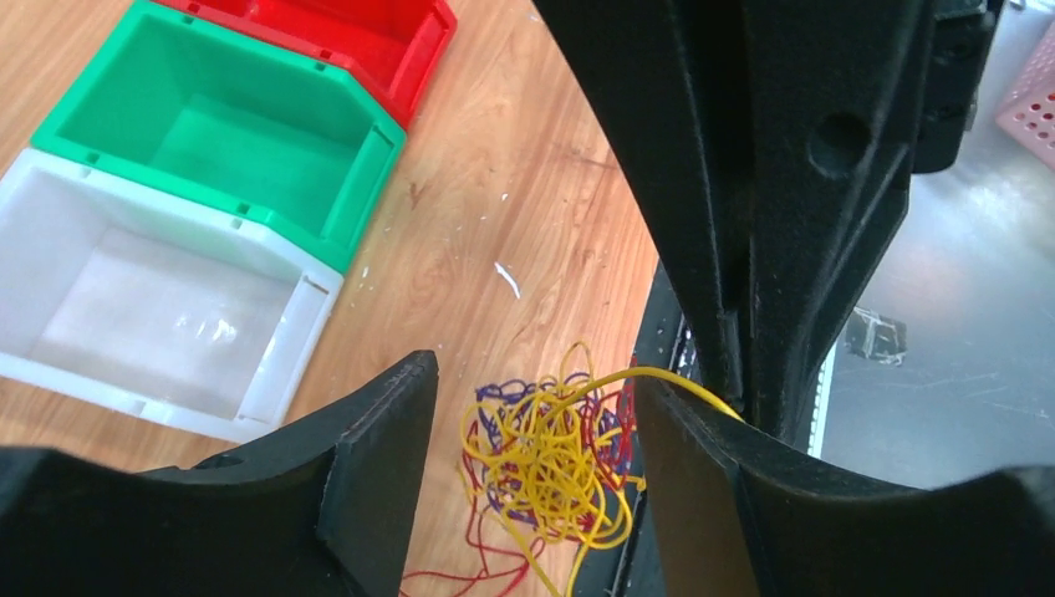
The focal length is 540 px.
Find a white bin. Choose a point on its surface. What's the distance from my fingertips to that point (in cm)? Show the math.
Where the fingertips would meet: pixel (534, 371), depth ~ 14.9 cm
White bin: pixel (166, 304), depth ~ 36.5 cm
Ahead = object depth - fingertip depth = 36.5 - 14.9 = 21.6 cm
Right of the fingertips ~ -25.4 cm
Down from the fingertips ~ -1.9 cm
Total distance = sqrt(ahead**2 + right**2 + down**2) = sqrt(21.6**2 + (-25.4)**2 + (-1.9)**2) = 33.4 cm
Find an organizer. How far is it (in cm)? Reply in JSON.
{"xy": [214, 117], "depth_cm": 41.0}
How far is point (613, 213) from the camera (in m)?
0.453
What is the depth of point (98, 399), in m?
0.274
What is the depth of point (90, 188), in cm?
30.9
